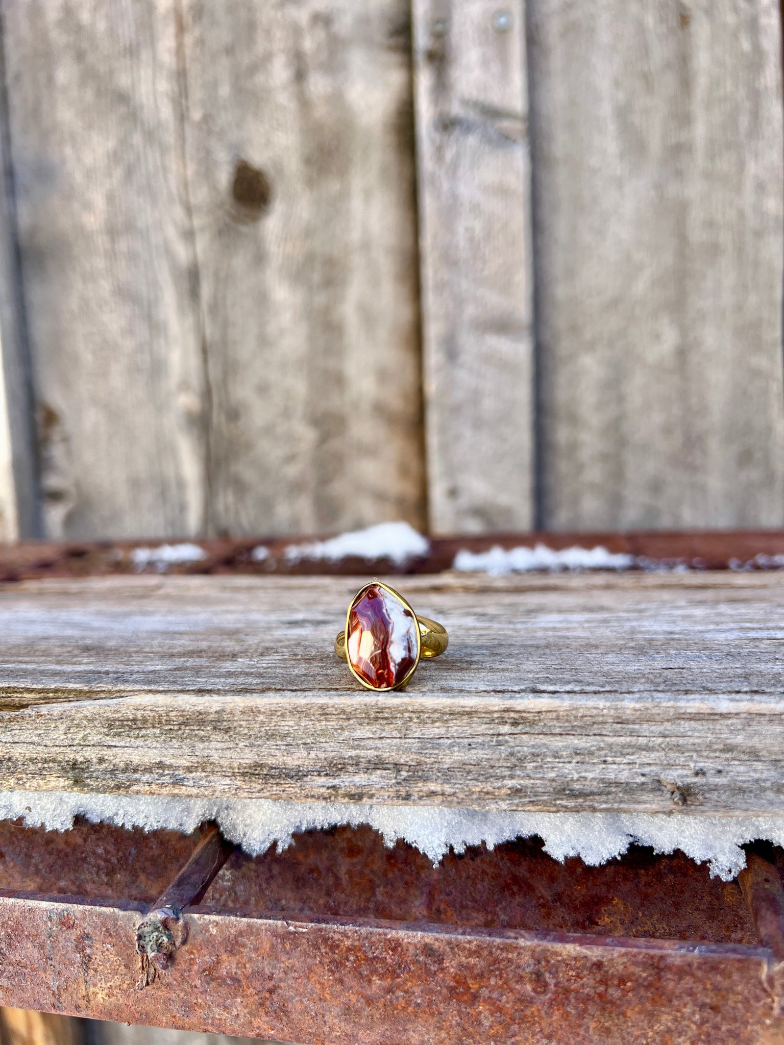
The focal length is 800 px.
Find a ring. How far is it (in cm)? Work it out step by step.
Position in the image: (387, 638)
Opposite edges: (349, 605), (416, 665)
Apparent size = sqrt((416 - 349)**2 + (665 - 605)**2) = 90 px
Real size ~ 1.7 cm
Depth = focal length * real size / apparent size = 800 * 1.7 / 90 = 15.1 cm
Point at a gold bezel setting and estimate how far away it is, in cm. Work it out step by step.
Position in the image: (418, 639)
Opposite edges: (380, 581), (389, 692)
Apparent size = sqrt((389 - 380)**2 + (692 - 581)**2) = 111 px
Real size ~ 2.0 cm
Depth = focal length * real size / apparent size = 800 * 2.0 / 111 = 14.4 cm
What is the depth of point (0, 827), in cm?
15.4
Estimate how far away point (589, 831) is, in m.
0.138
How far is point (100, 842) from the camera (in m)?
0.149
